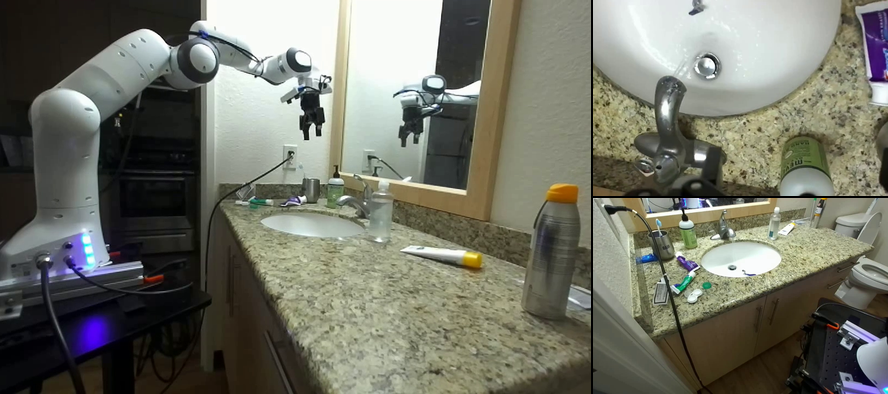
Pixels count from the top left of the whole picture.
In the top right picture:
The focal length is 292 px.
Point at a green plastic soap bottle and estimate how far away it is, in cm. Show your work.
Location: (806, 173)
Edge pixels: (778, 184), (829, 172)
Size in the image = sqrt((829 - 778)^2 + (184 - 172)^2) = 52 px
Actual size: about 6.6 cm
Distance = focal length * actual size / size in the image = 292 * 6.6 / 52 = 37.1 cm
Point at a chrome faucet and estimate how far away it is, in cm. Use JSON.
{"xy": [667, 110], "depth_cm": 39.0}
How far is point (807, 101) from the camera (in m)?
0.436
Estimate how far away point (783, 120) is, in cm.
45.3
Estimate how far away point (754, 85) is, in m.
0.558
